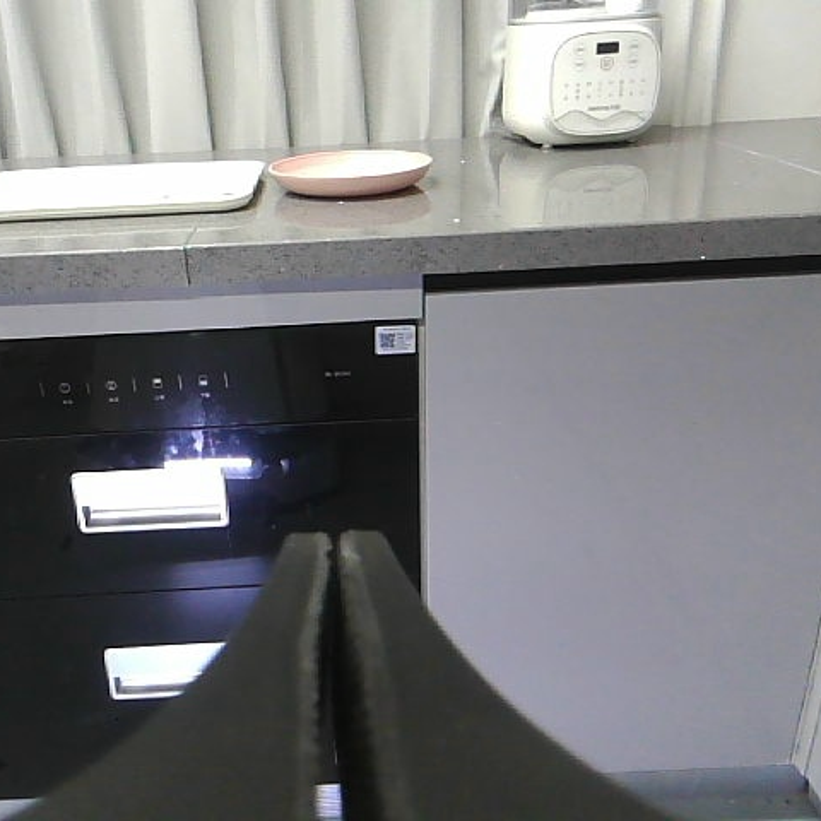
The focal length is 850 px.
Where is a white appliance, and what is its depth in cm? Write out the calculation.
Location: (582, 59)
Edge pixels: (505, 72), (659, 72)
Size in the image = 659 − 505 = 154 px
True size ≈ 21.2 cm
Depth = focal length × true size / size in the image = 850 × 21.2 / 154 = 117.0 cm
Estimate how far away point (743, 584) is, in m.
0.982
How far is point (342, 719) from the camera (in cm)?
9.9
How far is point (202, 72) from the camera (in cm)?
135.2
